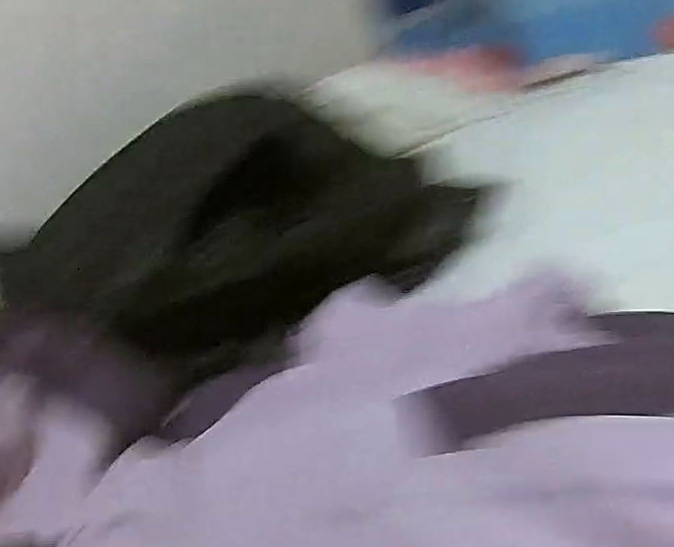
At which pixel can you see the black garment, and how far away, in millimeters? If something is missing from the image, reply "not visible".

(233, 227), 633 mm

